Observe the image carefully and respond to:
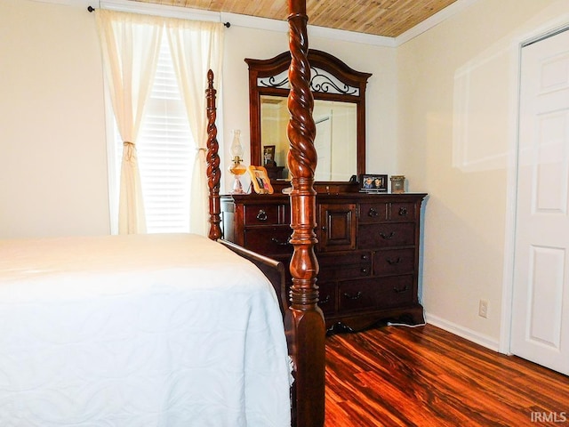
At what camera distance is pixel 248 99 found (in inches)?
131

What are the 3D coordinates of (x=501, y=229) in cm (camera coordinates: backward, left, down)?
(-271, -154, 12)

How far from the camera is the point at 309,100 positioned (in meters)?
1.32

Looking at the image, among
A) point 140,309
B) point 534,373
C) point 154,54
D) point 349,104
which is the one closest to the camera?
point 140,309

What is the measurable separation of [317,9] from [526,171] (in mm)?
2008

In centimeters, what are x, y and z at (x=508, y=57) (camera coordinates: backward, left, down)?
(-265, -155, -108)

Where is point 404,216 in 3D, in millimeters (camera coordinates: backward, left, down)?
(-3309, -1034, 27)

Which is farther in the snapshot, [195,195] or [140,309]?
[195,195]

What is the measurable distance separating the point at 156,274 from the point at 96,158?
215cm

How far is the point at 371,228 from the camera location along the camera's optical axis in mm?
3188

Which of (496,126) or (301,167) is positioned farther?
(496,126)

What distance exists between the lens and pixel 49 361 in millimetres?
1076

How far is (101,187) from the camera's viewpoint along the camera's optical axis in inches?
119

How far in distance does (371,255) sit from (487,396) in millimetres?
1342

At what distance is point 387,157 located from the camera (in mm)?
3809

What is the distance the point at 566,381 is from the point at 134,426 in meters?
2.41

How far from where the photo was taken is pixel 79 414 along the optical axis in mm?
1090

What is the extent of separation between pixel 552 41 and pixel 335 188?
74.2 inches

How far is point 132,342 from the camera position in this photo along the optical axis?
44.7 inches

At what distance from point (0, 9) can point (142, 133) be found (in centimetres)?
126

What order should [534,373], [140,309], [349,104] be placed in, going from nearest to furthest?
[140,309] < [534,373] < [349,104]

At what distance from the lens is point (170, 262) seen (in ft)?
4.56

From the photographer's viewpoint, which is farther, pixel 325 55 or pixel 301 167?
pixel 325 55
